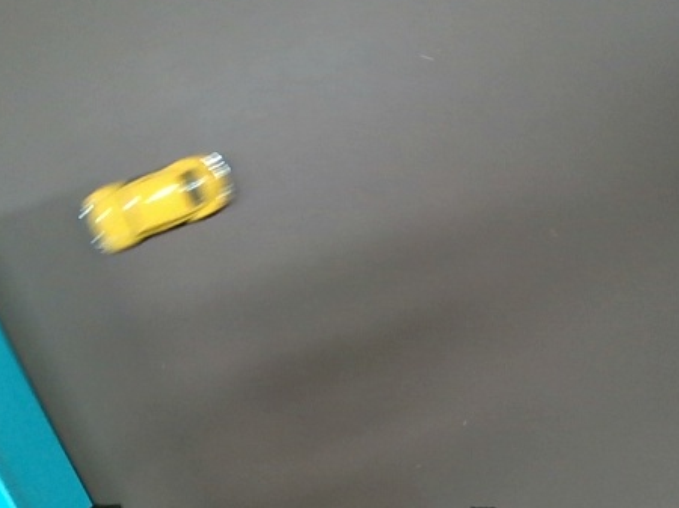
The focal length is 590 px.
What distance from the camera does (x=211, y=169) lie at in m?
0.466

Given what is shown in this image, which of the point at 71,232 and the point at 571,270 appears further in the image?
the point at 571,270

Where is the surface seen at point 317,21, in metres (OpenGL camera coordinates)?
(-0.017, 0.175, -0.455)

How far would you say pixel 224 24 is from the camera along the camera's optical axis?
0.451m

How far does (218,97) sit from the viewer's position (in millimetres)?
459

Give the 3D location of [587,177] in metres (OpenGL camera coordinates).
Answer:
(0.204, 0.063, -0.486)

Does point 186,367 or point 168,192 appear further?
point 186,367

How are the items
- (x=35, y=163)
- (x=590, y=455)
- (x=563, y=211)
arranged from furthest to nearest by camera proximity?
1. (x=590, y=455)
2. (x=563, y=211)
3. (x=35, y=163)

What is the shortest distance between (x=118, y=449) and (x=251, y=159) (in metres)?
0.277

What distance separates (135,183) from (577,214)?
360 mm

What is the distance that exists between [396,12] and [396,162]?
11.1 centimetres

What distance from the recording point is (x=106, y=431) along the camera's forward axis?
494 millimetres

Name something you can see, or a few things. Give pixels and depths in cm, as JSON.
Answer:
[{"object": "car", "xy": [159, 204], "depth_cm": 46.1}]

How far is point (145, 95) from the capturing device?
0.455 m

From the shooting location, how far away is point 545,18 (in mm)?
465

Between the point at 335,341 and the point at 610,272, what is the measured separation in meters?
0.242

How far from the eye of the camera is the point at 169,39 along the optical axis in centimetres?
45.0

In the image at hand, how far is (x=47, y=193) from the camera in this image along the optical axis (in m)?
0.461
